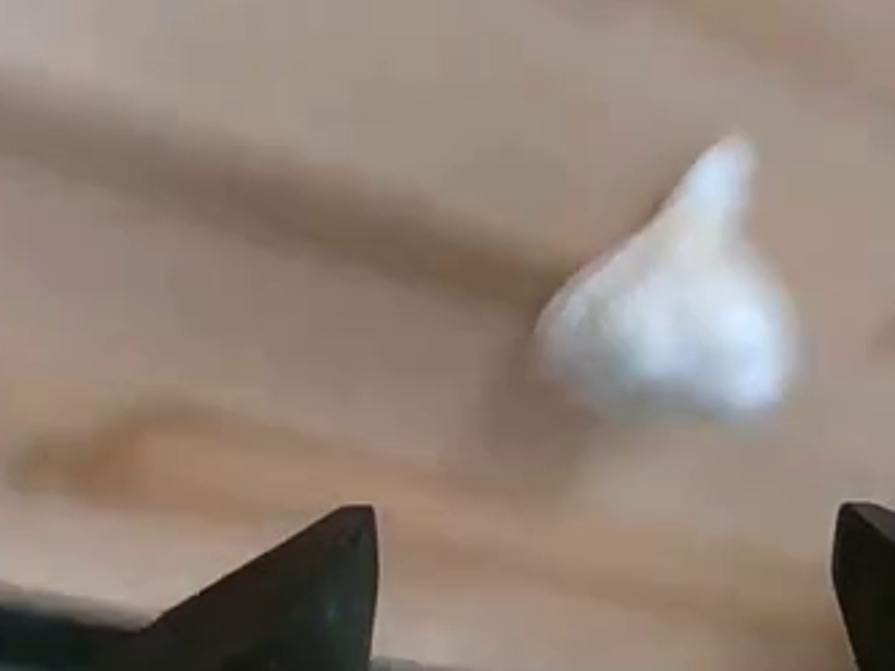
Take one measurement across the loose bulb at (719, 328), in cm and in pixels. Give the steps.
True size ≈ 3.1 cm
Edge pixels: (631, 235), (783, 396)
Size in the image = √((783 − 631)² + (396 − 235)²) = 221 px
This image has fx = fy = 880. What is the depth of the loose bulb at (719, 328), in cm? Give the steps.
Distance = focal length × true size / size in the image = 880 × 3.1 / 221 = 12.3 cm
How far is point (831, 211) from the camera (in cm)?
13.1
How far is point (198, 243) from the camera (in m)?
0.123
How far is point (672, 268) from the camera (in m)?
0.116
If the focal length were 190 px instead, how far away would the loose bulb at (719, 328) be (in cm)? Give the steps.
Distance = focal length × true size / size in the image = 190 × 3.1 / 221 = 2.7 cm
